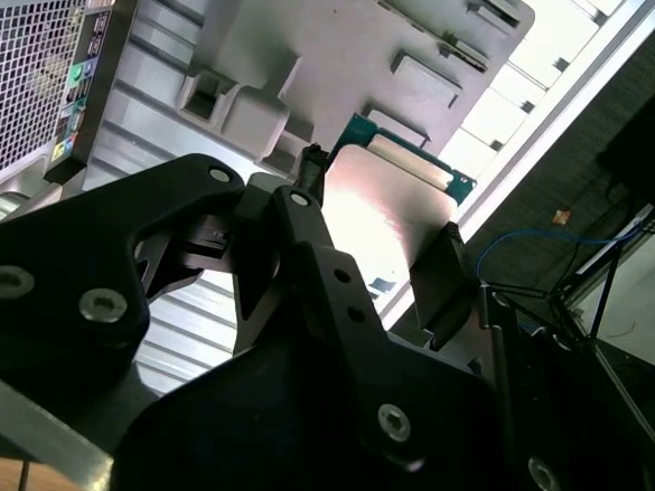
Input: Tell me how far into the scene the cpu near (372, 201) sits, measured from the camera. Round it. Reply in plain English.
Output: The camera is 16 cm from the cpu near (372, 201).
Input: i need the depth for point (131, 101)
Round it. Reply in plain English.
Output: I'd estimate 37 cm.
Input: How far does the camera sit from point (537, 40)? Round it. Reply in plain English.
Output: The depth is 34 cm.
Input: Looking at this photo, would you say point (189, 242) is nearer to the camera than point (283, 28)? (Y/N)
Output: Y
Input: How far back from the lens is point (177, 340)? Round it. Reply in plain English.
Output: 55 cm, roughly.
